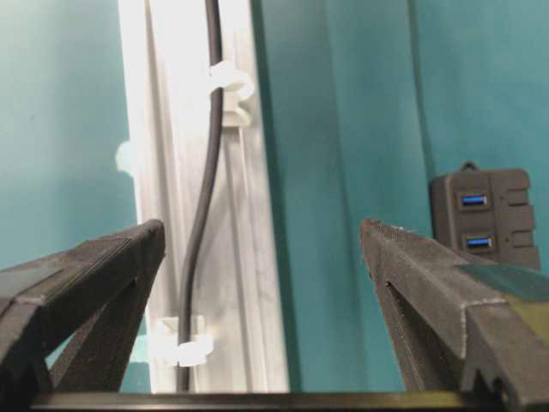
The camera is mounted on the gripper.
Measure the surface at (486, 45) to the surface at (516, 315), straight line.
roughly 26.3 cm

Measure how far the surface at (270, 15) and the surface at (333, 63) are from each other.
4.1 cm

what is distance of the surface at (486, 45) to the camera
It's 30.5 cm away.

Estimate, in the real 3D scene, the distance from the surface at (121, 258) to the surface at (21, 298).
That's roughly 3.4 cm.

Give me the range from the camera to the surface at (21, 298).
8.4 cm from the camera.

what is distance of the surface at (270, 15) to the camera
Close to 28.9 cm.

